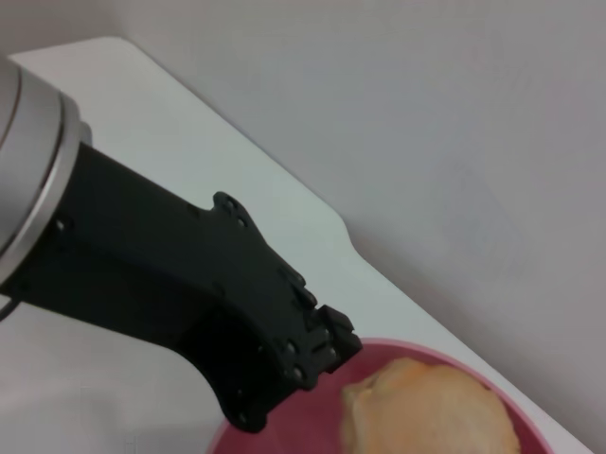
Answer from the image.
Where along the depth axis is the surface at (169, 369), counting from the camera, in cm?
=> Around 39.8 centimeters.
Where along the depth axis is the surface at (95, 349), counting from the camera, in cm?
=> Around 39.6 centimeters.
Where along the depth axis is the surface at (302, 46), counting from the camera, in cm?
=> Around 49.7 centimeters.
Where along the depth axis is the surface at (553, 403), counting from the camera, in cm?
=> Around 45.7 centimeters.
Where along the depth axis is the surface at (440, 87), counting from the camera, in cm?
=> Around 41.5 centimeters.
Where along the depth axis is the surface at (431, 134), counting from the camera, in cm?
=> Around 43.7 centimeters.
